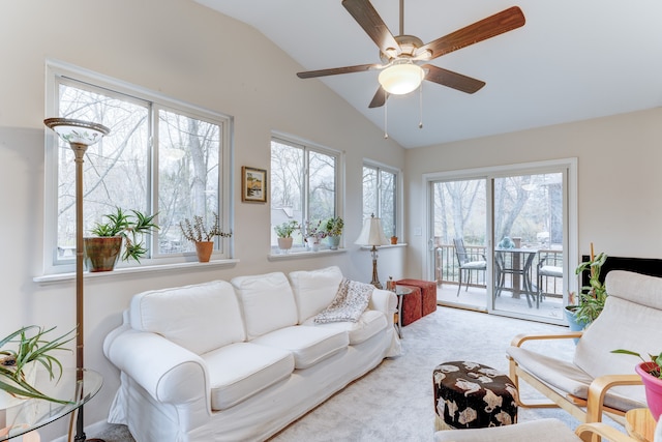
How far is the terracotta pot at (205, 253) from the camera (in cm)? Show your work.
Edge pixels: (204, 240), (204, 263)
Real size ≈ 18.3 cm
Apparent size = 263 − 240 = 23 px
Focal length ≈ 320 px
Depth = focal length × real size / apparent size = 320 × 18.3 / 23 = 254.6 cm
